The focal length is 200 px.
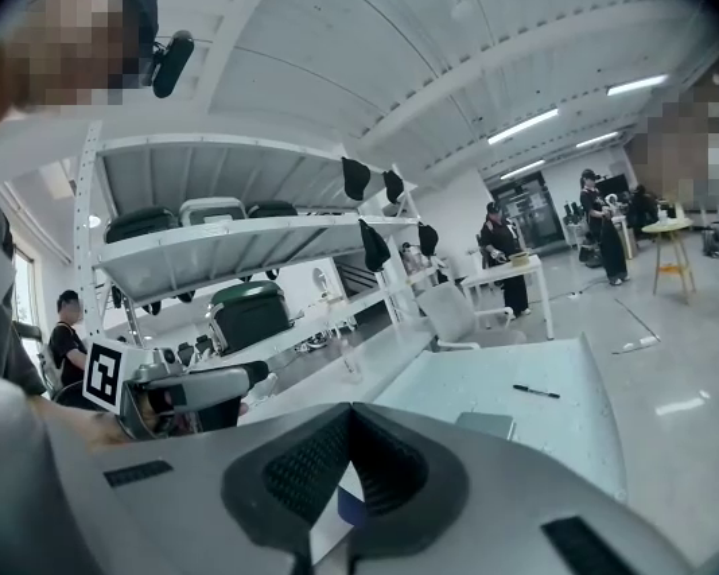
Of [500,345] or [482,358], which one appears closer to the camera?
[482,358]

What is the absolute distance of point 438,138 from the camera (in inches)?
113.23

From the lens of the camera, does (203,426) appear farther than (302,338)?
No

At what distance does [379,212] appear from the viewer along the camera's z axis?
2.152 m

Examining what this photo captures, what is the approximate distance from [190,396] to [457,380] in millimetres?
764

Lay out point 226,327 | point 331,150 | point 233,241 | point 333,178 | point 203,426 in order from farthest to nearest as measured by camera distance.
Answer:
point 331,150 > point 333,178 > point 233,241 > point 226,327 > point 203,426

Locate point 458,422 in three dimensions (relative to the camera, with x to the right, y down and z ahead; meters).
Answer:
(0.269, 0.357, 0.448)

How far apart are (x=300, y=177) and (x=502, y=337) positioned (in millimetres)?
1703

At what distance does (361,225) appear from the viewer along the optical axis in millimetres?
1066

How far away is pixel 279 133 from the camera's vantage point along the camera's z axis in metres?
1.618

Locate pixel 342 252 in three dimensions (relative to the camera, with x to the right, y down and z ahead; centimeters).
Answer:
(-14.8, -31.1, 179.0)

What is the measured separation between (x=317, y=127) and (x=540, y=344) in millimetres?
2631

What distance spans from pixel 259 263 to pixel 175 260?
0.577 metres

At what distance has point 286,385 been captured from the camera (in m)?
2.390

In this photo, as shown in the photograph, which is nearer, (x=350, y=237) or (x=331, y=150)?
(x=350, y=237)

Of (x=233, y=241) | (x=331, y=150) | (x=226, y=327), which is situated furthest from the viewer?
(x=331, y=150)

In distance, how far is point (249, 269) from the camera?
3.877ft

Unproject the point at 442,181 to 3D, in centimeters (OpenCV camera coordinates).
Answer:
(208.0, -271.1, 469.6)

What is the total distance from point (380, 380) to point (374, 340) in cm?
75.2

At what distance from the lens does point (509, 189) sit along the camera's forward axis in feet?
15.026

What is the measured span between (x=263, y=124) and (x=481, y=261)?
107.48 inches

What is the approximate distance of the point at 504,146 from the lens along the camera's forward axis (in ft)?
11.385

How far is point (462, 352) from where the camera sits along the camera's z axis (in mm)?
830
